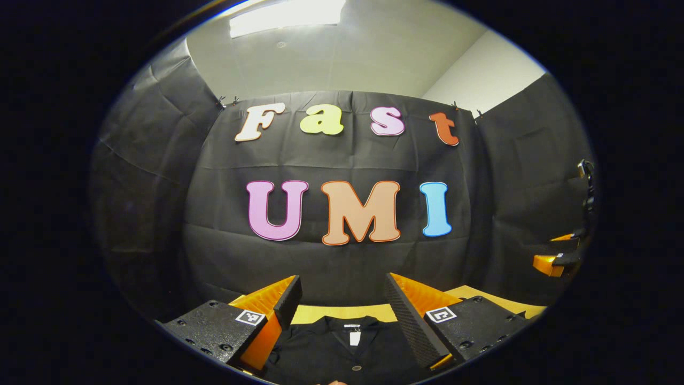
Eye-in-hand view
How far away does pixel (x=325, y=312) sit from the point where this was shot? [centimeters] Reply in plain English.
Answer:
Along the camera's viewing axis, pixel (x=325, y=312) is 51.9 centimeters out.
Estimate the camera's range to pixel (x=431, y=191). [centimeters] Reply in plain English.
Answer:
The camera sees pixel (x=431, y=191) at a depth of 69.6 centimeters.
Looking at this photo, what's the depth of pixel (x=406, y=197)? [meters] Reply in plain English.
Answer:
Pixel (x=406, y=197) lies at roughly 0.698 meters from the camera.
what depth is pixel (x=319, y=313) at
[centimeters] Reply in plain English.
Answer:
Pixel (x=319, y=313) is at a depth of 51.1 centimeters.
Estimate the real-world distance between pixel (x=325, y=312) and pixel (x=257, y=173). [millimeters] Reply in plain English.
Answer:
A straight line from pixel (x=325, y=312) to pixel (x=257, y=173) would be 757 millimeters long.
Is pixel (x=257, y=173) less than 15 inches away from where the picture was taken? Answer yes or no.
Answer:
No
